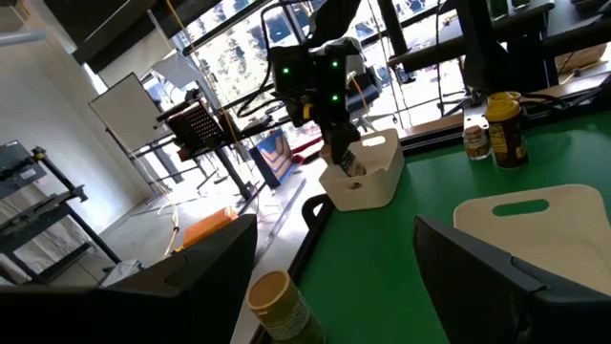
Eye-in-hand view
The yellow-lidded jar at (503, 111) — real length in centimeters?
approximately 11.7 cm

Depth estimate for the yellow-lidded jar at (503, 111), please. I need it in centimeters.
approximately 48.8 cm

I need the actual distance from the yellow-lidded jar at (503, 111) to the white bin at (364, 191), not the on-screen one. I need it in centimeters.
approximately 26.4 cm

